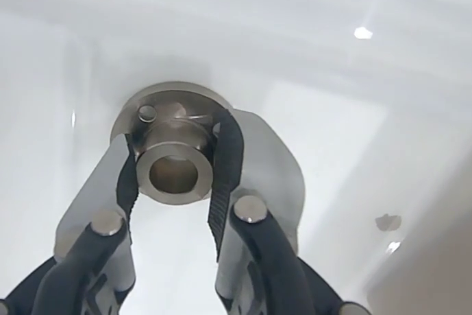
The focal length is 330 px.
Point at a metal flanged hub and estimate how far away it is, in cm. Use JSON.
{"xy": [168, 119], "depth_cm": 12.3}
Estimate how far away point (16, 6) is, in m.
0.119
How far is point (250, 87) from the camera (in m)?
0.131
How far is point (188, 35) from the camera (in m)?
0.121
